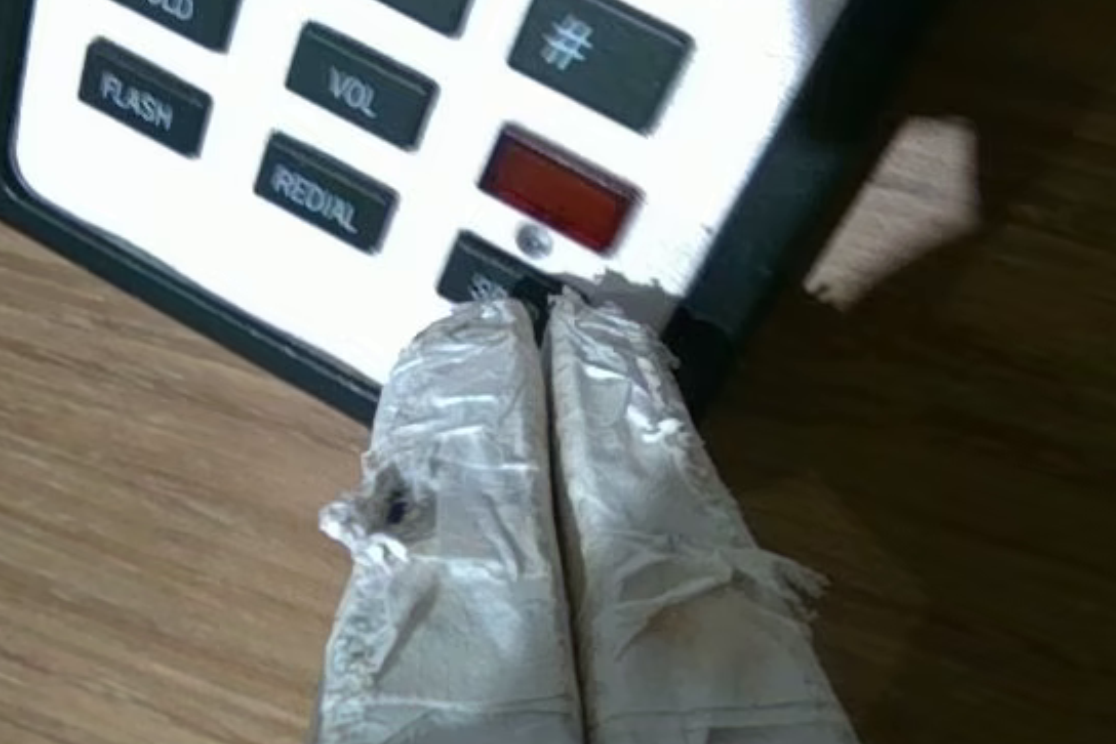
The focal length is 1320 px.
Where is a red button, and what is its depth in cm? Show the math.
Position in the image: (556, 187)
Opposite edges: (491, 158), (623, 224)
Span in the image = sqrt((623 - 491)^2 + (224 - 158)^2) = 148 px
Actual span ≈ 1.4 cm
Distance = focal length * actual span / span in the image = 1320 * 1.4 / 148 = 12.5 cm
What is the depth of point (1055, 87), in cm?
13.7
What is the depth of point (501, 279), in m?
0.130
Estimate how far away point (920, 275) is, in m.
0.148
